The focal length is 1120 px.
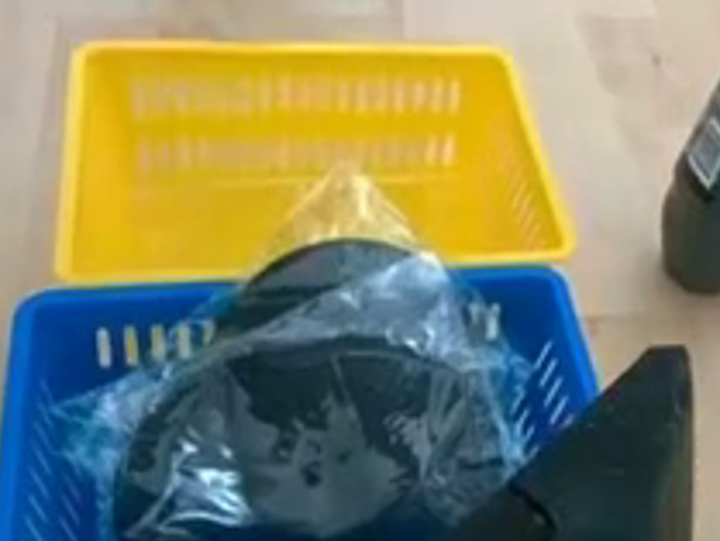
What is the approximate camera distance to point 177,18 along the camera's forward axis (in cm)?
51.9

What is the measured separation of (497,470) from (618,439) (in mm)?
229

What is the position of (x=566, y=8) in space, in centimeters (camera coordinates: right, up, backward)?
(10.3, 13.3, -55.4)

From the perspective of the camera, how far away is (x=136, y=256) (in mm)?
418

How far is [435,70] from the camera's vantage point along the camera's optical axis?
42.6 cm

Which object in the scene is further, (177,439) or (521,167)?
(521,167)

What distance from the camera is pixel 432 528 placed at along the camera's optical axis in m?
0.299

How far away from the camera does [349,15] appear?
1.750 feet

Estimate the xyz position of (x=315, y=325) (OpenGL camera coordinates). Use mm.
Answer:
(-10, -14, -305)

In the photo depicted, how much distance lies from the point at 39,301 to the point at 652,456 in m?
0.270

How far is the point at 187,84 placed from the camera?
0.418m

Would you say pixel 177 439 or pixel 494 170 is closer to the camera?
pixel 177 439

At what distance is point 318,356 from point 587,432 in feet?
0.722

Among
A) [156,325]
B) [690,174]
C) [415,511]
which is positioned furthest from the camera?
[690,174]

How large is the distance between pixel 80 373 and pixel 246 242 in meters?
0.109

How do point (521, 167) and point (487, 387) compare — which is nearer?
point (487, 387)

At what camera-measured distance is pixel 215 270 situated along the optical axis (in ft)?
1.379

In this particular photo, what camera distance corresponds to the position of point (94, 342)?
0.334 metres

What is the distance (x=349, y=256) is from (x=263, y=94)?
0.402 feet

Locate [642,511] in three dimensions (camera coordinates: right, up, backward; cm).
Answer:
(1.8, -1.5, -6.9)

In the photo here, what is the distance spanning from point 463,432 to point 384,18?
0.283 metres

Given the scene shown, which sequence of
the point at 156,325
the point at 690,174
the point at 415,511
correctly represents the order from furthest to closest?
the point at 690,174 → the point at 156,325 → the point at 415,511

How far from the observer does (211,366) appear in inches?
11.88
